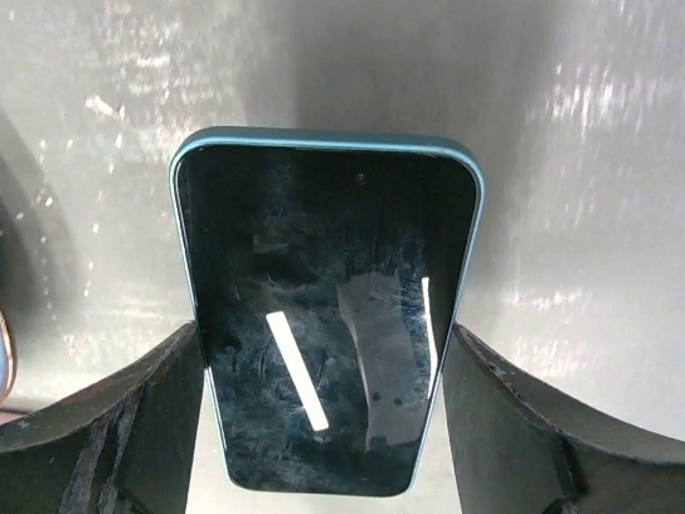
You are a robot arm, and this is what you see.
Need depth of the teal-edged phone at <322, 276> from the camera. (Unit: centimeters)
12.5 centimeters
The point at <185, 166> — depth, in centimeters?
10.9 centimeters
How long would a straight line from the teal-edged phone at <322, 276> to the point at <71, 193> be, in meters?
0.103 meters
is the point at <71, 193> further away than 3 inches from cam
Yes
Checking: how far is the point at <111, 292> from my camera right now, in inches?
7.8 inches
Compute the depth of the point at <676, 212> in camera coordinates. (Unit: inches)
5.3 inches
